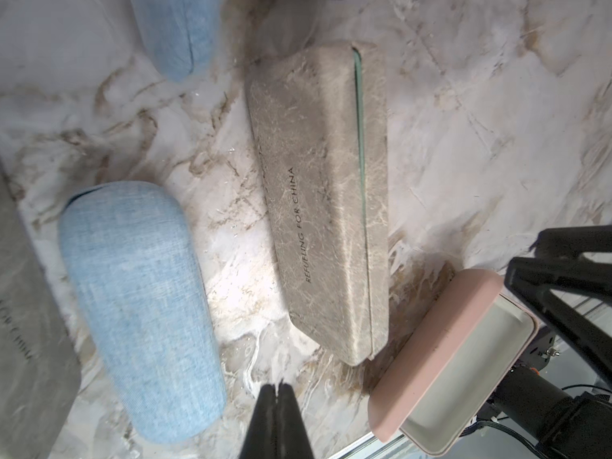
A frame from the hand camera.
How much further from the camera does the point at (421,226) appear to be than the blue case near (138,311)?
12.3 centimetres.

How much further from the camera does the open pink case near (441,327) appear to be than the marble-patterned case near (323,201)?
10.5 centimetres.

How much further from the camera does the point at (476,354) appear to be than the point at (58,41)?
16.9 centimetres.

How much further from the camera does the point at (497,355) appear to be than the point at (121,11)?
15.6 centimetres.

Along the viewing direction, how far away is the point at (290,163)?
14.1 centimetres.

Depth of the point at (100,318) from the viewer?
11.9 centimetres.

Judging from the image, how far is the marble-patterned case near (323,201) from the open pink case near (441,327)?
17.2 centimetres.

